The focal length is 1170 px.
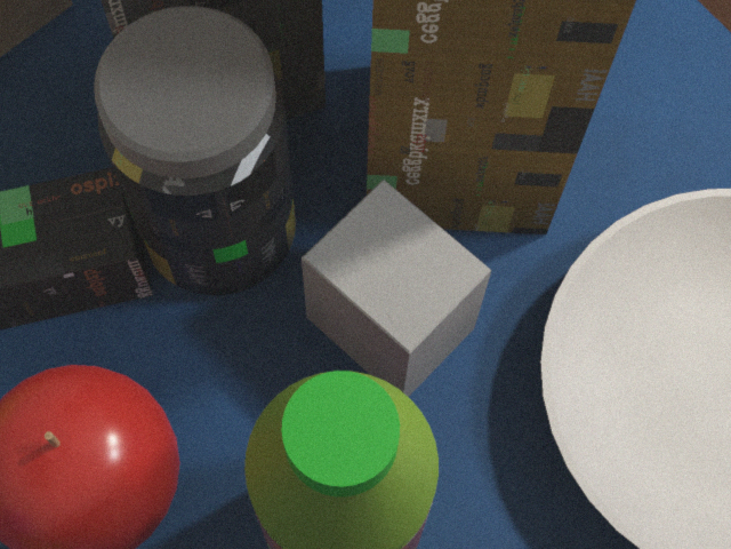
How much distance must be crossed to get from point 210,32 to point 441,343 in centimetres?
13.4

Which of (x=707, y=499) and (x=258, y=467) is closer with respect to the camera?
(x=258, y=467)

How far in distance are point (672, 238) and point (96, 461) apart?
225mm

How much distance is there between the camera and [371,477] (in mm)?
292

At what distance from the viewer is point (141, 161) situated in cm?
35.5

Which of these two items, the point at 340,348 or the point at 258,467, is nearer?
the point at 258,467

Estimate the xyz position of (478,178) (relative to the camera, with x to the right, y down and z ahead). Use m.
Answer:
(0.040, -0.034, 0.422)

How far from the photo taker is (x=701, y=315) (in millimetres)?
447

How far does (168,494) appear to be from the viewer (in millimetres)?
387

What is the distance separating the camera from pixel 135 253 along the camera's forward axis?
0.42m

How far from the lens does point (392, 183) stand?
42.9 centimetres

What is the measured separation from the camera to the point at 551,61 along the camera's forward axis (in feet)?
1.14

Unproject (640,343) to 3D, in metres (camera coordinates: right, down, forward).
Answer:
(0.103, 0.026, 0.443)

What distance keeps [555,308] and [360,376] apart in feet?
0.45

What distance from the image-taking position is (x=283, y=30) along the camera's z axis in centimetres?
42.2

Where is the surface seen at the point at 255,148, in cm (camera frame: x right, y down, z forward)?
(-3.4, -3.9, 36.4)

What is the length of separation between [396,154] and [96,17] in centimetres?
17.0

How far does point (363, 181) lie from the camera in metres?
0.47

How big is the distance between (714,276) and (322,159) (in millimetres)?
159

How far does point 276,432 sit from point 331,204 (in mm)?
164
